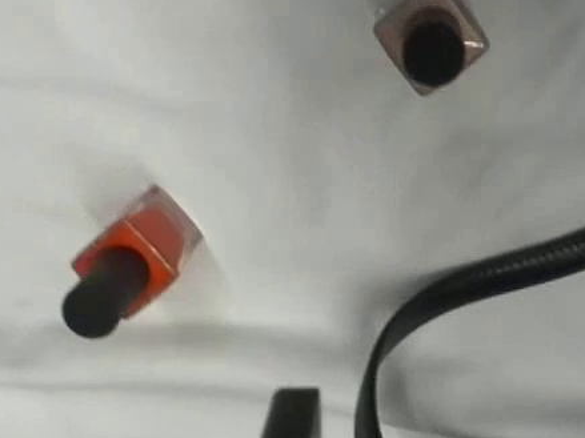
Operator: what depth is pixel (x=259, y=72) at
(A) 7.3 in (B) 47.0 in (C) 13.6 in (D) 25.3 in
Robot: C
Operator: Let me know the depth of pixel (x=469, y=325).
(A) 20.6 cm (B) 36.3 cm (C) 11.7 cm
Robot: B
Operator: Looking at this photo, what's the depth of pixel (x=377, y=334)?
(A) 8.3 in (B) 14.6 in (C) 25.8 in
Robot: B
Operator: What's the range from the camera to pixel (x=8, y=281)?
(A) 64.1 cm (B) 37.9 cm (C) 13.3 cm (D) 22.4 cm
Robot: B
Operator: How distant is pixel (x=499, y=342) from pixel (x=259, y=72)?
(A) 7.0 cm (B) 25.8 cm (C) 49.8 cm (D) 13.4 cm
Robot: D
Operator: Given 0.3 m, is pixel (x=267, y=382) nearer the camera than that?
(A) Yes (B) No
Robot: B
